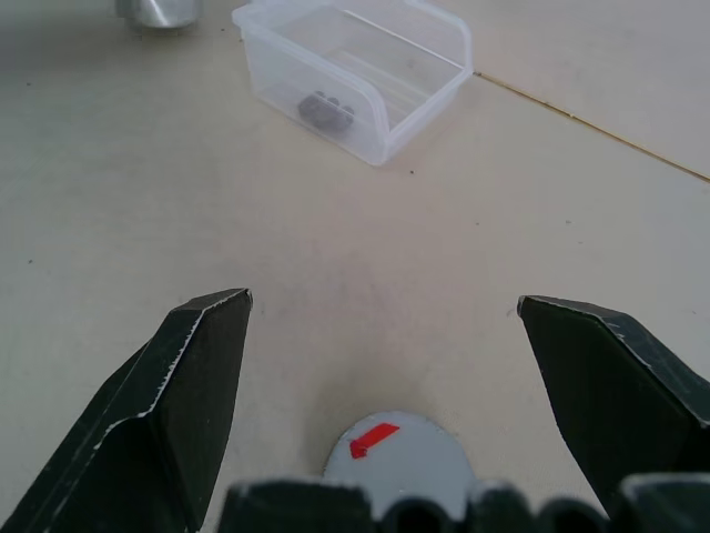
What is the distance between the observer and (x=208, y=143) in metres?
0.227

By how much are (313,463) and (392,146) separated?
15.2 cm

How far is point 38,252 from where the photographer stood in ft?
0.579

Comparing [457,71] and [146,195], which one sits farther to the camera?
[457,71]

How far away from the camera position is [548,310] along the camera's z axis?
0.090m

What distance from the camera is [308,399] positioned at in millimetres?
158

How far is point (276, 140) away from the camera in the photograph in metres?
0.237

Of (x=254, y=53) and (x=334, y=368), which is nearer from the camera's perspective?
(x=334, y=368)

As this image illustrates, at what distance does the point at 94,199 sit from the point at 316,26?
0.170 meters

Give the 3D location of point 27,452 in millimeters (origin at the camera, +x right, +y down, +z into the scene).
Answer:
(-99, 59, 136)

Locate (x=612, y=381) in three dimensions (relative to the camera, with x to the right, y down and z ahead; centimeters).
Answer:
(4.3, 1.9, 7.0)

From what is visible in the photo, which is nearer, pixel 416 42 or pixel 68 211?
pixel 68 211

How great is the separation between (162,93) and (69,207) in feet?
0.296

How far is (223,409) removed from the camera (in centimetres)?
8.2

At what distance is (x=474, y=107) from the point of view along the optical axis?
11.12 inches

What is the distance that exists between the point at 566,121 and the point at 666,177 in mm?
70

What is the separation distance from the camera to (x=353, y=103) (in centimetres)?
21.3

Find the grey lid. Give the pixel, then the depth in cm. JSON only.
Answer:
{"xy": [403, 453], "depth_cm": 14.9}
